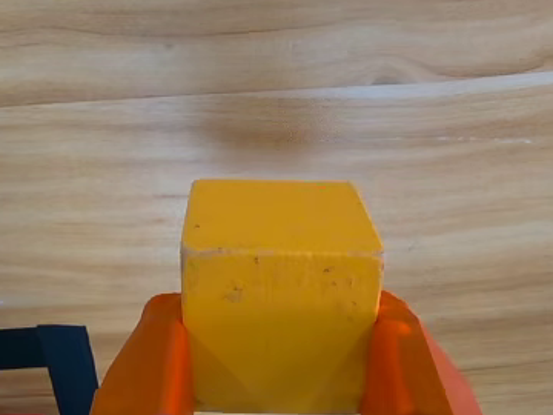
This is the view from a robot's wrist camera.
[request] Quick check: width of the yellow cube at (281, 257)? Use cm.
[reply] about 4.0 cm
